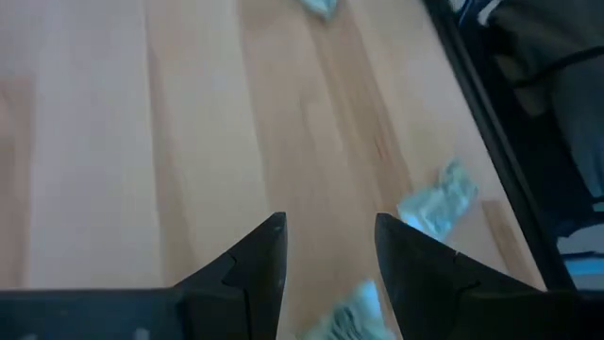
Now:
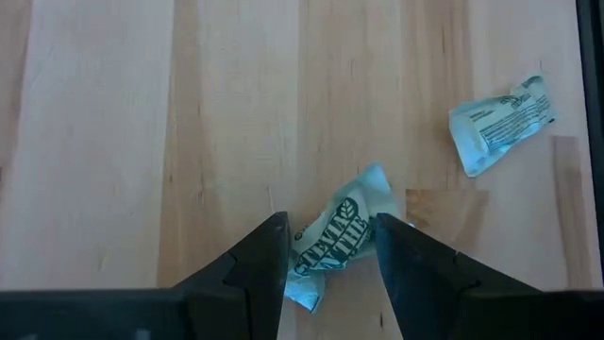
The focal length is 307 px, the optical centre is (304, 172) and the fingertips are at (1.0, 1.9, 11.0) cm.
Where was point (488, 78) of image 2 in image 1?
[419, 171]
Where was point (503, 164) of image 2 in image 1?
[451, 238]
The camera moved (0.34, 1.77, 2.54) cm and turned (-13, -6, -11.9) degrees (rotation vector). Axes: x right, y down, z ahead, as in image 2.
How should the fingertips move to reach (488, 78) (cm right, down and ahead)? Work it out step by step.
In image 1: (419, 171)
Lens distortion: small
Without the rotation = (419, 171) rotated by (13, 6, 11.9) degrees = (465, 128)
Shift in y = 128 - 78 = 50 px
Pixels from centre = 128 - 172 = -44 px
Depth = (focal length × move down - pixels from centre × move ahead) / shift = (307 × 1.77 - (-44) × 2.54) / 50 = (543.39 - (-111.76)) / 50 = 655.15 / 50 = 13.1 cm
Right of the camera = (x - centre x) × depth / focal length = (488 - 304) × 13.1 / 307 = 7.9 cm
Down from the camera = (y - centre y) × depth / focal length = (78 - 172) × 13.1 / 307 = -4.0 cm
Offset = (right, down, depth) - fingertips = (7.9, -4.0, 13.1) - (1.0, 1.9, 11.0) = (6.9, -5.9, 2.1) cm
Between the fingers? no
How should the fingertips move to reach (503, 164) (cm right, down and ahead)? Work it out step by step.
In image 1: (451, 238)
Lens distortion: small
Without the rotation = (451, 238) rotated by (13, 6, 11.9) degrees = (476, 202)
Shift in y = 202 - 164 = 38 px
Pixels from centre = 202 - 172 = 30 px
Depth = (focal length × move down - pixels from centre × move ahead) / shift = (307 × 1.77 - 30 × 2.54) / 38 = (543.39 - 76.2) / 38 = 467.19 / 38 = 12.3 cm
Right of the camera = (x - centre x) × depth / focal length = (503 - 304) × 12.3 / 307 = 8.0 cm
Down from the camera = (y - centre y) × depth / focal length = (164 - 172) × 12.3 / 307 = -0.3 cm
Offset = (right, down, depth) - fingertips = (8.0, -0.3, 12.3) - (1.0, 1.9, 11.0) = (7.0, -2.2, 1.3) cm
Between the fingers? no
